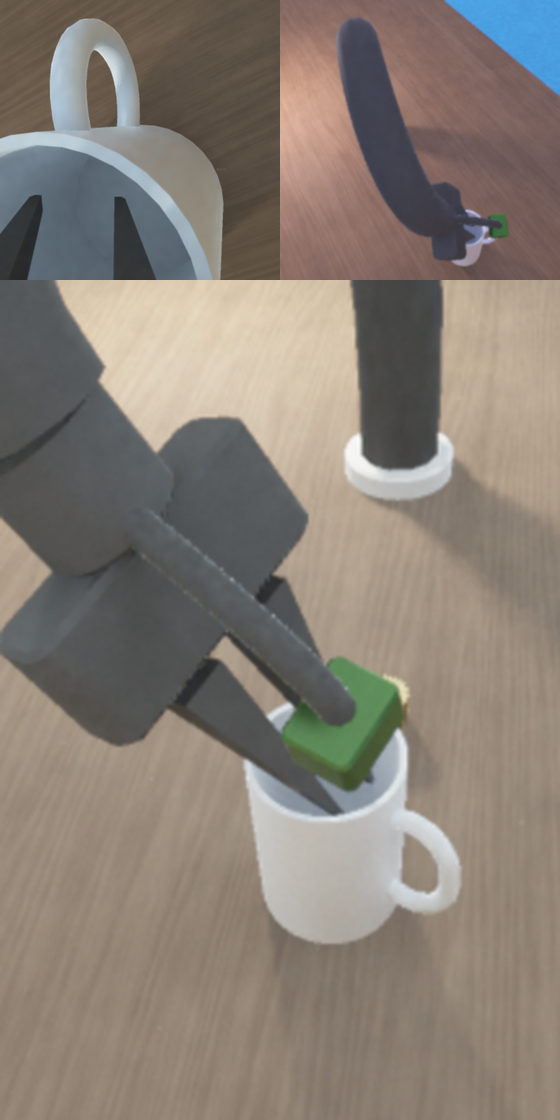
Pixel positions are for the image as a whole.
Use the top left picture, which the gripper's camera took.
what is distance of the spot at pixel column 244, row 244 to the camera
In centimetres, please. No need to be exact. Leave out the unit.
19

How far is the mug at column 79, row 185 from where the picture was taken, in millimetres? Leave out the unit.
201

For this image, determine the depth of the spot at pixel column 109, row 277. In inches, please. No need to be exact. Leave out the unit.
7

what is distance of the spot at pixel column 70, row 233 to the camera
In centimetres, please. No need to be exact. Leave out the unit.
19

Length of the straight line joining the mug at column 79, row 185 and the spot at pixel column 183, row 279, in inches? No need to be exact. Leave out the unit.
3

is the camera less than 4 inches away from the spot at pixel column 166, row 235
No

